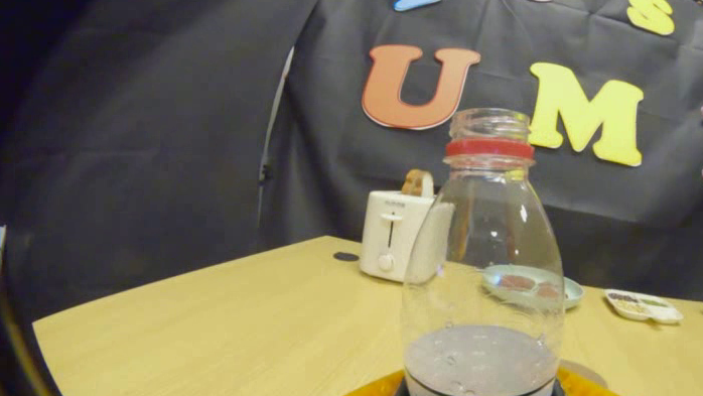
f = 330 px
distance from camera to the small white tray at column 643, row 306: 0.392 m
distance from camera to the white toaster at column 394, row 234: 0.533 m
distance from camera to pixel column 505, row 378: 0.079 m
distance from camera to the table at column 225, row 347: 0.280 m
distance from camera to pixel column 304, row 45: 0.952 m
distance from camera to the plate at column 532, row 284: 0.085 m
